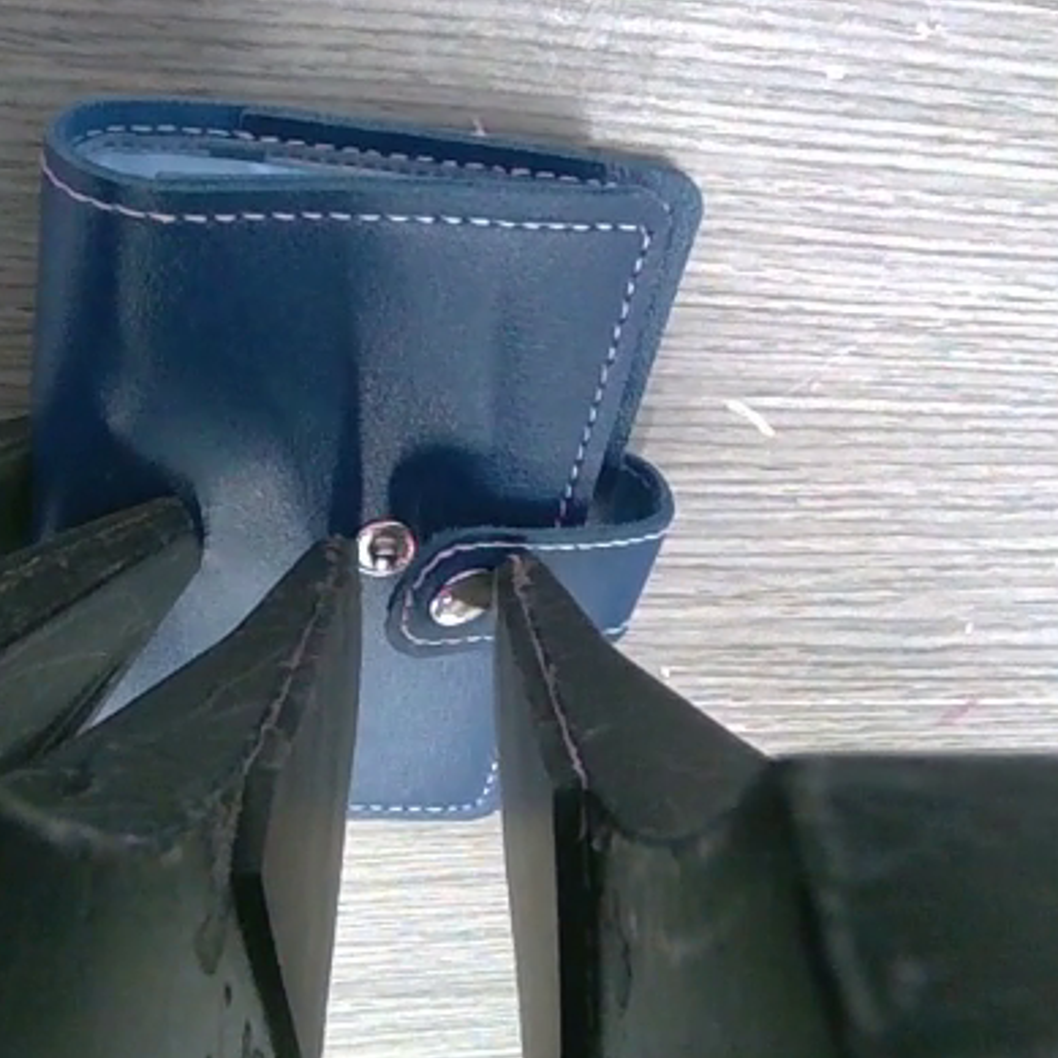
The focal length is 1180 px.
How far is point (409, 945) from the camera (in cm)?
23.4
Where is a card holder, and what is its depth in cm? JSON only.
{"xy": [357, 300], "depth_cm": 13.0}
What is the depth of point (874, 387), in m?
0.175
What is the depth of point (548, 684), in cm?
9.9
